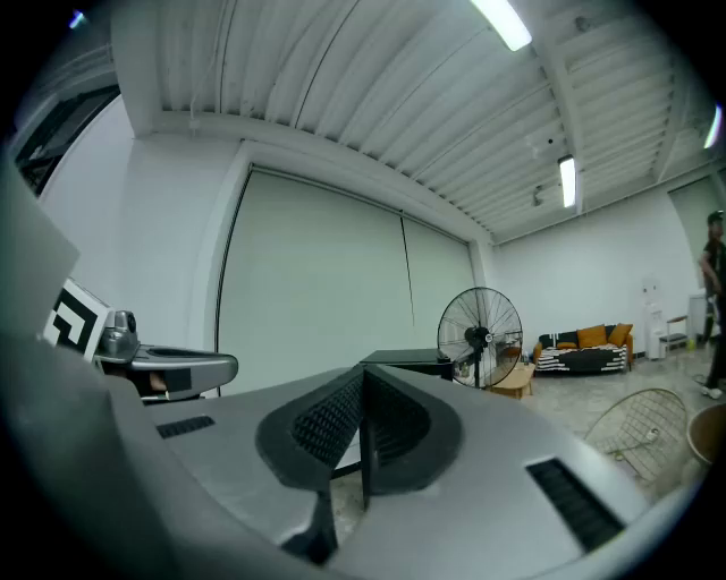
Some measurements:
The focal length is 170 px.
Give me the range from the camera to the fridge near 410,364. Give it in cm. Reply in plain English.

The fridge near 410,364 appears at a camera distance of 63.5 cm.

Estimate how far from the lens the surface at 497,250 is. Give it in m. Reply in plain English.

The camera sees the surface at 497,250 at a depth of 3.283 m.

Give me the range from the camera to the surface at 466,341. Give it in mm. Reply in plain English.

The surface at 466,341 has a depth from the camera of 1261 mm.

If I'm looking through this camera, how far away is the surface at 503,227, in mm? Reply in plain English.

Looking through the camera, the surface at 503,227 is about 2956 mm away.

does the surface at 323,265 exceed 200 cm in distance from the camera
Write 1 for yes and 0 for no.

0

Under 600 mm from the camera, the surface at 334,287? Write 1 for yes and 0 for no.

0

